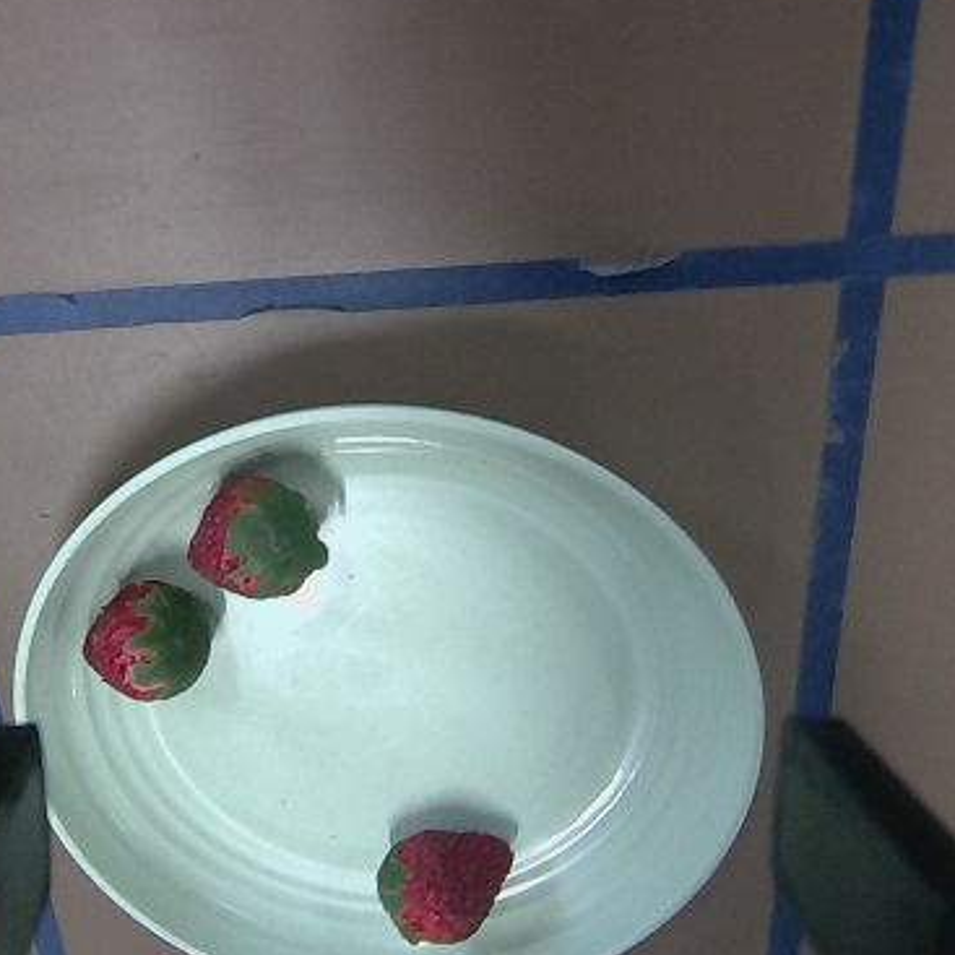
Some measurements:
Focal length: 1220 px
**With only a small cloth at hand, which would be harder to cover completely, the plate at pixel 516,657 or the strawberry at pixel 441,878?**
the plate

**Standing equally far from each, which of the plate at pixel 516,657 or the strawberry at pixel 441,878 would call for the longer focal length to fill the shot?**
the strawberry

